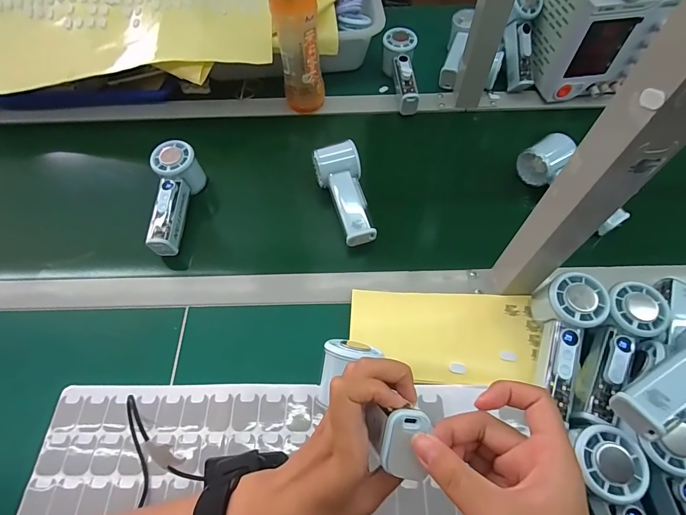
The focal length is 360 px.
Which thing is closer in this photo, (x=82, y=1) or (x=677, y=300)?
(x=677, y=300)

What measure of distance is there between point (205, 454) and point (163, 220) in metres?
0.28

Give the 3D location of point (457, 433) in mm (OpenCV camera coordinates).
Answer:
(73, 112, 231)

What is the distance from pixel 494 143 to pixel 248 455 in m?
0.79

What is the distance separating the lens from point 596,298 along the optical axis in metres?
0.37

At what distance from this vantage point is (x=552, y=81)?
575 millimetres

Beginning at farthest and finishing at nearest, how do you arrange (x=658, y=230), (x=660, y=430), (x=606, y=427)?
(x=658, y=230)
(x=606, y=427)
(x=660, y=430)

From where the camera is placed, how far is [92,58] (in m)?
0.54

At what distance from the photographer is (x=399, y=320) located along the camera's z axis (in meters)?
0.42

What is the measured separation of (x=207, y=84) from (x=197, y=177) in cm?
23.3

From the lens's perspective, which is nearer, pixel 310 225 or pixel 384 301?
pixel 384 301

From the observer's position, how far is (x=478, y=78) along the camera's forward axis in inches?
22.01

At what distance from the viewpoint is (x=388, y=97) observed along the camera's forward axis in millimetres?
623

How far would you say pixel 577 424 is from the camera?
344 mm

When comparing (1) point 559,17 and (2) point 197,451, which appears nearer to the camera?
(2) point 197,451

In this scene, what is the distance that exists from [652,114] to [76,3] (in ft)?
2.50

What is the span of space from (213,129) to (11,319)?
25.38 inches

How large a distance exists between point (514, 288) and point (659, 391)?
0.15m

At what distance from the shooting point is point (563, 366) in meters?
0.35

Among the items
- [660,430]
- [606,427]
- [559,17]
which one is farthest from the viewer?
[559,17]

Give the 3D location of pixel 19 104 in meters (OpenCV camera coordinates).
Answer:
(-0.571, -0.271, 0.642)

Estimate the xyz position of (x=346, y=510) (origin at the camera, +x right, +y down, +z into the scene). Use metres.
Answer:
(0.002, 0.160, 0.230)

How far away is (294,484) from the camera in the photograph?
0.24 metres
